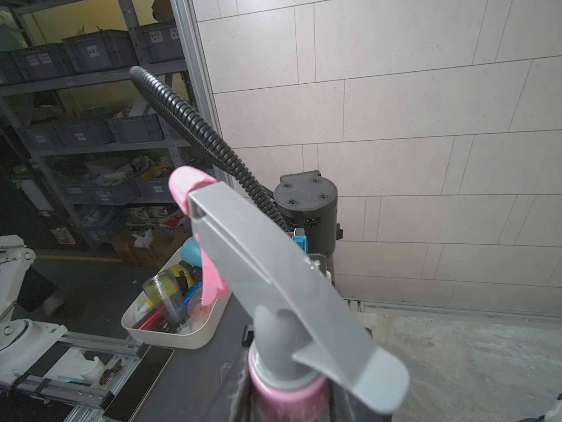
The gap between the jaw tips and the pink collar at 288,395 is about 21 mm.
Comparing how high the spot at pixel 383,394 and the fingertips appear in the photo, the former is lower.
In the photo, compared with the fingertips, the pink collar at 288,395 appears lower.
